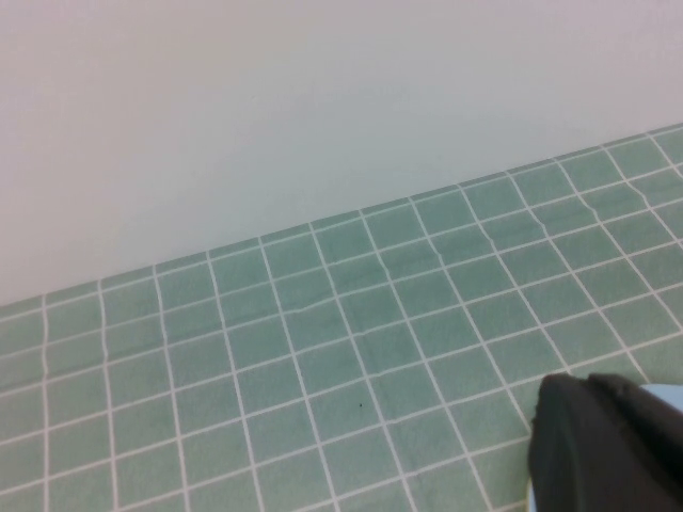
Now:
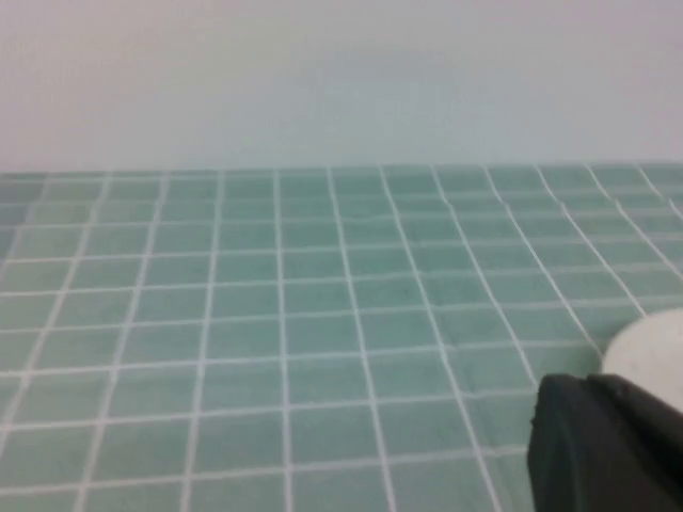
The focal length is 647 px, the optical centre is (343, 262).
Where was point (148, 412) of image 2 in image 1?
out of view
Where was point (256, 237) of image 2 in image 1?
[208, 357]
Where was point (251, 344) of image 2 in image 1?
[233, 511]
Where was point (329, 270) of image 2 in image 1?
[285, 391]
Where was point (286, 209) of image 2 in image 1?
[229, 309]
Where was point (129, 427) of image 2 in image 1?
out of view
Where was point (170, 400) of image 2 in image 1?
out of view
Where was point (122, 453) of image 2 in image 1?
out of view
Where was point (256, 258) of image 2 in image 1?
[214, 389]
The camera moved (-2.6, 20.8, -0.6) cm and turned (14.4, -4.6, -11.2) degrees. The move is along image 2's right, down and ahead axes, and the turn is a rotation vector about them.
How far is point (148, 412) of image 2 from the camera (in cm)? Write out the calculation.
Same point in image 1: out of view, so can't triangulate
Depth by eye ≈ 35.3 cm
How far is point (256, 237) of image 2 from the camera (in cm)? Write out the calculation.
Same point in image 1: (208, 357)
Lens distortion: small
With the camera's turn undone = (208, 357) rotated by (-14.4, 4.6, 11.2) degrees = (221, 504)
Parallax in y = 504 - 237 = 267 px
Pixels from centre = 504 - 262 = 242 px
Depth = (focal length × move down - pixels from centre × move ahead) / parallax = (647 × 20.8 - 242 × (-0.6)) / 267 = (13457.6 - (-145.2)) / 267 = 13602.8 / 267 = 50.9 cm
